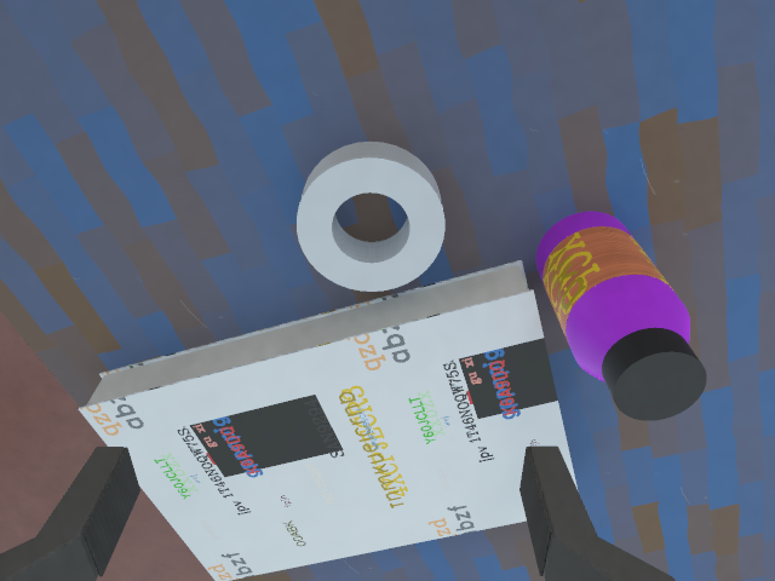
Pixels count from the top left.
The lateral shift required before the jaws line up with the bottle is 9cm right.
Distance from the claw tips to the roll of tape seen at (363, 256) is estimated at 13cm.
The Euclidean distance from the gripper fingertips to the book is 16cm.
